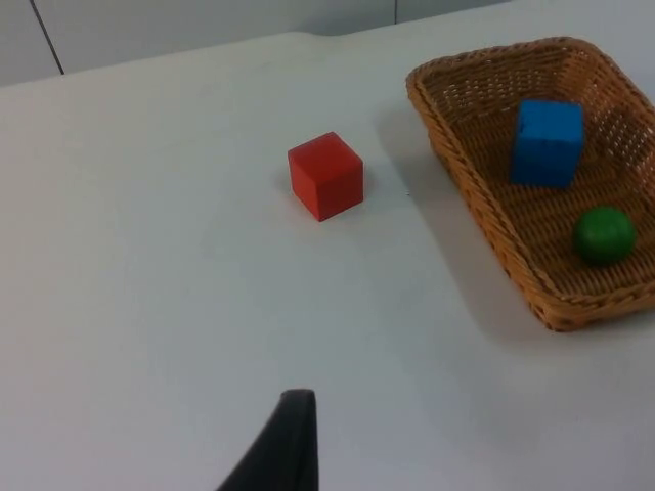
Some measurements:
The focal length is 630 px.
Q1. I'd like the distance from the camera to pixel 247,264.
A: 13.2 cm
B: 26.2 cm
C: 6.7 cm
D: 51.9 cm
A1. D: 51.9 cm

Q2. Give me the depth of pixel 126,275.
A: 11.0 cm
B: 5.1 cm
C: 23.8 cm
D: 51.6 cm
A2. D: 51.6 cm

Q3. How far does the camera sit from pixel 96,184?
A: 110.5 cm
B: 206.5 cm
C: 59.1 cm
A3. C: 59.1 cm

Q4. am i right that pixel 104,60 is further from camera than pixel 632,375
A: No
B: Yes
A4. B: Yes

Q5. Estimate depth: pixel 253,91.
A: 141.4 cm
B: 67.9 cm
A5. B: 67.9 cm

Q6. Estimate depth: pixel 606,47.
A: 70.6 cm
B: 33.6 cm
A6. A: 70.6 cm

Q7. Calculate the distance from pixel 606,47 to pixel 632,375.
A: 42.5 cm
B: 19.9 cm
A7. A: 42.5 cm

